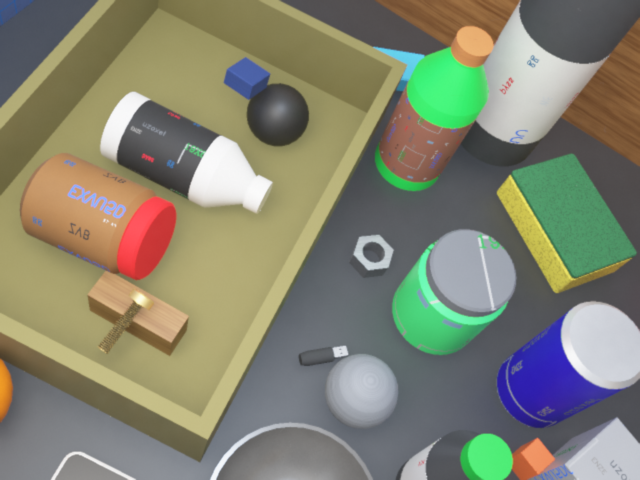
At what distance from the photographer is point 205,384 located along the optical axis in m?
0.584

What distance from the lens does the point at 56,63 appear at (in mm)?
606

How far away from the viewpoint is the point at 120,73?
2.305 ft

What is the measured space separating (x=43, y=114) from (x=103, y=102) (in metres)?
0.071

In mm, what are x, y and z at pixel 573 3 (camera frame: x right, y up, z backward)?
(192, 179, -571)

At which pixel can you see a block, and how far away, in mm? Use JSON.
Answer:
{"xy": [146, 323], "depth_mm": 564}

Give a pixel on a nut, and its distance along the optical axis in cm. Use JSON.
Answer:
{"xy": [375, 247], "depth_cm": 66.6}

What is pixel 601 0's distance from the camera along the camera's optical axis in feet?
1.829

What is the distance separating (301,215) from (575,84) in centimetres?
26.1

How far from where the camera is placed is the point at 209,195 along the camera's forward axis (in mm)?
617

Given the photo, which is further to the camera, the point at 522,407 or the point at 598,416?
the point at 598,416

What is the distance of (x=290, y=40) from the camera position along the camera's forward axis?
0.707 meters

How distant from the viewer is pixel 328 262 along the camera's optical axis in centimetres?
65.9

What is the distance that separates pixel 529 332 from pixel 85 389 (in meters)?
0.379

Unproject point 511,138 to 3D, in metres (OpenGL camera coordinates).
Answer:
(0.180, 0.096, -0.708)

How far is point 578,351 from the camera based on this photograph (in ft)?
1.734

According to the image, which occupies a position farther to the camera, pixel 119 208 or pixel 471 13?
pixel 471 13

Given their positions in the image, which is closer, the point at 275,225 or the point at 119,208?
the point at 119,208

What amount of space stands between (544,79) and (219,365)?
360 millimetres
